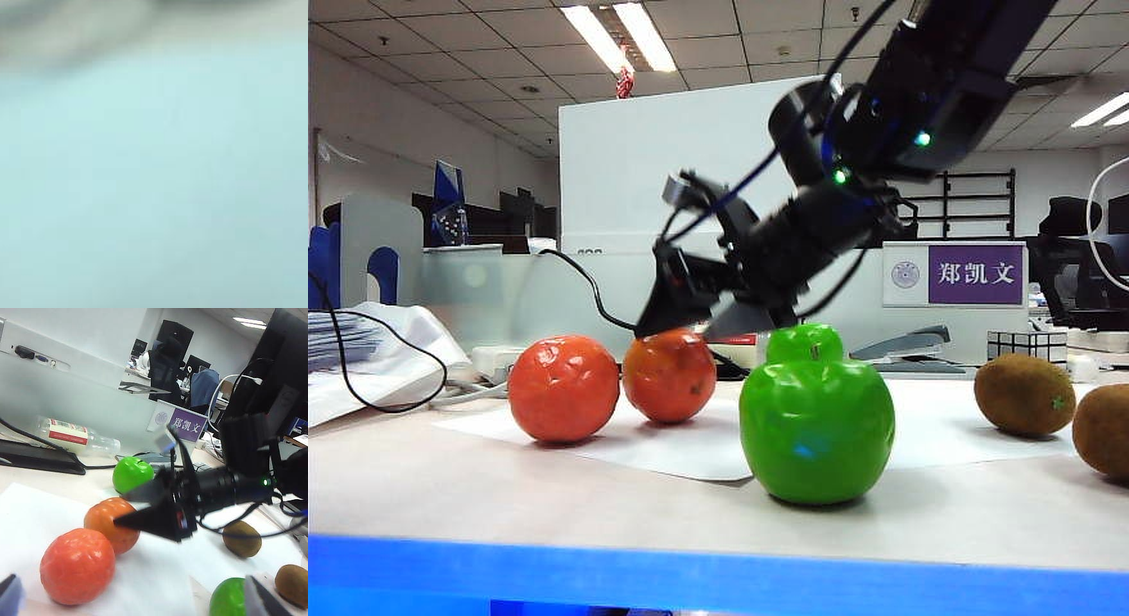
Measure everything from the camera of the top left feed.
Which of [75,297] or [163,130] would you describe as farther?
[163,130]

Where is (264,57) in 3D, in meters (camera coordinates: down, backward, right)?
(-0.034, -0.240, 0.039)

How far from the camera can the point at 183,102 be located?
0.763 ft

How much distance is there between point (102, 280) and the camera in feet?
0.642

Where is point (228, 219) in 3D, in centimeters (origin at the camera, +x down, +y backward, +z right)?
(2.0, -20.3, 2.2)

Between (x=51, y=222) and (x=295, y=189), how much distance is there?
7.6cm

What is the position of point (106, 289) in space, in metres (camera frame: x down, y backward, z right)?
(0.039, -0.194, -0.014)

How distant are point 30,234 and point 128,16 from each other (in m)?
0.097

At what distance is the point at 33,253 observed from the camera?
0.669ft

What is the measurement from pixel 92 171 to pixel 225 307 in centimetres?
6.4

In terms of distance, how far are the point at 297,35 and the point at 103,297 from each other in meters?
0.118

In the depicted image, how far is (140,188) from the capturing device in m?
0.214

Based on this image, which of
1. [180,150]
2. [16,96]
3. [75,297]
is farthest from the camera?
[16,96]

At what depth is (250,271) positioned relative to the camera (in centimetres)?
19.2

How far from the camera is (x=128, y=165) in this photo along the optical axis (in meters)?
0.219

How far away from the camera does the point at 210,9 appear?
0.847ft

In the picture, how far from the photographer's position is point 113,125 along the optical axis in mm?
230

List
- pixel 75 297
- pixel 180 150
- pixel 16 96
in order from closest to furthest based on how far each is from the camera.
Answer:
pixel 75 297 → pixel 180 150 → pixel 16 96

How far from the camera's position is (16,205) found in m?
0.215

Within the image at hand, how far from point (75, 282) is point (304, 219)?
2.77 inches

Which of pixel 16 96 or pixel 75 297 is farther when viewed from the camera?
pixel 16 96

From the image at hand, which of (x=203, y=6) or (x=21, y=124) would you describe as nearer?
(x=21, y=124)
